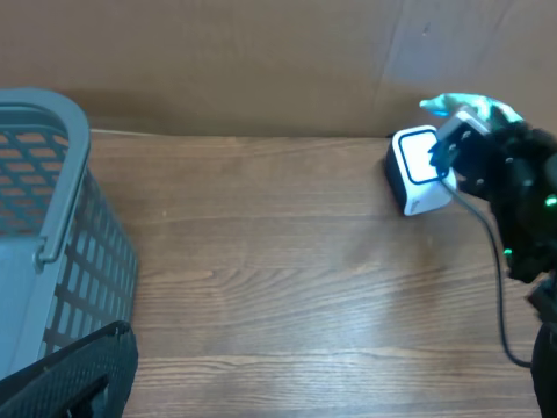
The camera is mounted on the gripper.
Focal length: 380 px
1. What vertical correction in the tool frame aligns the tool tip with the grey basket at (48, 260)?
down by 92 millimetres
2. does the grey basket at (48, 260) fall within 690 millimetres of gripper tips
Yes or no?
yes
